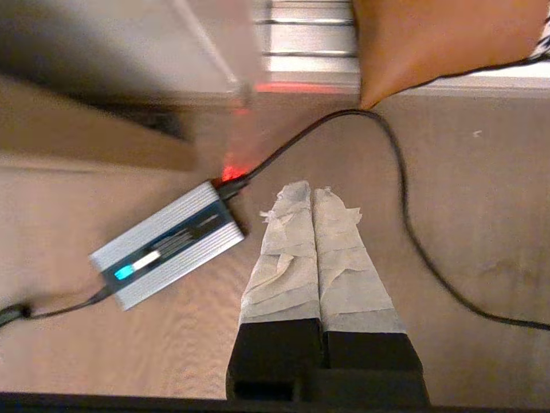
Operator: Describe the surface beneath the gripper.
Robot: It is a brownish floor that looks like wood.
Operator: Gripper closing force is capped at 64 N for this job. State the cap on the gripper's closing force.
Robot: The closing force is capped at 64 N.
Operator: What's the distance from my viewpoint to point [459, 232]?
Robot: 59.0 centimeters
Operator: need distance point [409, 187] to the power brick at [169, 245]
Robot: 38.4 centimeters
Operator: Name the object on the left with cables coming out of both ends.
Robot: A silver power adapter
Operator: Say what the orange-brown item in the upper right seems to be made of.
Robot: It seems to be made of smooth leather or a leather-like material.
